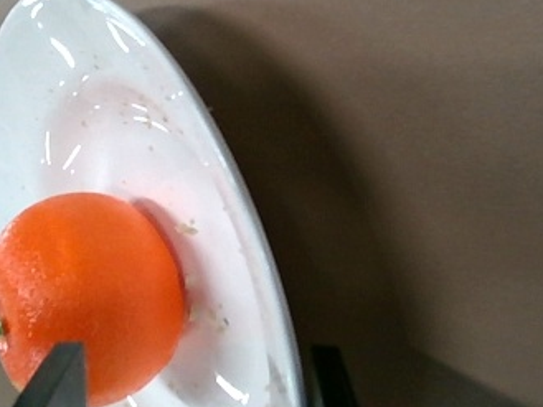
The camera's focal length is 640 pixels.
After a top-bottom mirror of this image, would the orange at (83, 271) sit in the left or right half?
left

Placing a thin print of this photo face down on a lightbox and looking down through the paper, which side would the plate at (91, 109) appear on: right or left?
right

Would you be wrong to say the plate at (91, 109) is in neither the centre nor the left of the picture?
yes

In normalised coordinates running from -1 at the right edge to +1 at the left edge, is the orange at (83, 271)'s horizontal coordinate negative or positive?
positive

